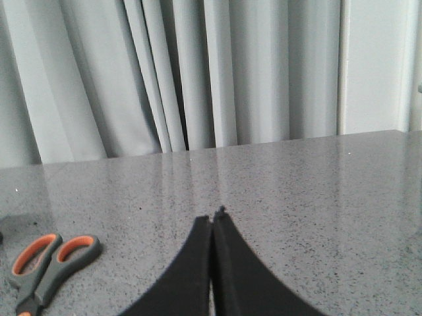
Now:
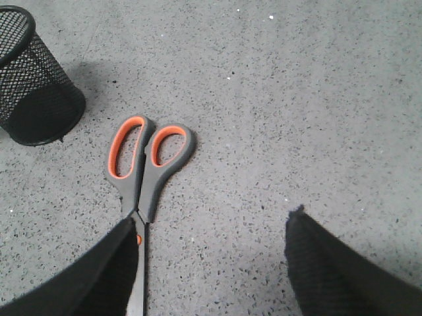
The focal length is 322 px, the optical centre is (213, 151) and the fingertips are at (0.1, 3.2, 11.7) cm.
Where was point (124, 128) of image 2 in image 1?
[35, 245]
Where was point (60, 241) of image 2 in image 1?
out of view
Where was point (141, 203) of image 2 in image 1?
[38, 289]
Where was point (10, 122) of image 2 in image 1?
out of view
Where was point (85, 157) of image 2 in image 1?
out of view
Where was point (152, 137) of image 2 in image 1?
[61, 245]
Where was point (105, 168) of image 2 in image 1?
[7, 275]
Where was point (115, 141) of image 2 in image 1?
[24, 253]
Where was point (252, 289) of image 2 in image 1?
out of view
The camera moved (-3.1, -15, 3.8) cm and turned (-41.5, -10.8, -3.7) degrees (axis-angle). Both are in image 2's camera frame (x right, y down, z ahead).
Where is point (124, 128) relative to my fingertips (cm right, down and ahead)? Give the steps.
Same point in image 1: (35, 245)
Lens distortion: small
Without the rotation = (35, 245) rotated by (41.5, 10.8, 3.7) degrees = (102, -9)
Disparity in y = -9 - 128 = -137 px
Pixels from centre = -9 - 151 = -160 px
Depth = (focal length · move down - pixels from centre · move ahead) / disparity = (322 · (-15) - (-160) · 3.8) / (-137) = (-4830 - (-608)) / (-137) = -4222 / (-137) = 30.8 cm
Right of the camera ≈ -8.4 cm
Down from the camera ≈ -2.1 cm
From the fingertips = (right, down, depth) - fingertips = (-8.4, -2.1, 30.8) - (0.1, 3.2, 11.7) = (-8.5, -5.3, 19.1) cm
Would closing now pinch that exact spot? no
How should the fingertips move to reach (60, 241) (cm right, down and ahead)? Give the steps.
Same point in image 1: out of view, so can't triangulate
Depth ≈ 26.1 cm
Right of the camera ≈ -12.2 cm
Down from the camera ≈ 7.2 cm
From the fingertips = (right, down, depth) - fingertips = (-12.2, 7.2, 26.1) - (0.1, 3.2, 11.7) = (-12.3, 4.0, 14.4) cm
Would closing now pinch that exact spot? no
